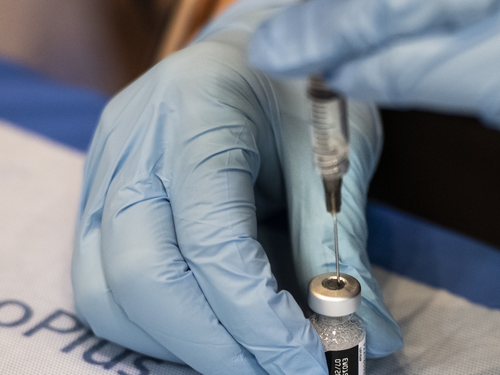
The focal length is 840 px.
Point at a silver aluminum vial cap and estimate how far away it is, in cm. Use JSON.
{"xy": [334, 294], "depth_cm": 21.1}
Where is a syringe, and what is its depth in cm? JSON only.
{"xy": [329, 148], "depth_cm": 19.2}
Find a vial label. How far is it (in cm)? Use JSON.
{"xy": [345, 373], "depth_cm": 22.0}
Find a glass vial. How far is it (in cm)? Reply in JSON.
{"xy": [339, 336], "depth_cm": 21.9}
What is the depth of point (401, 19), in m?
0.179
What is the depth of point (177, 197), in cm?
22.5
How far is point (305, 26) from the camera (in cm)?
18.4
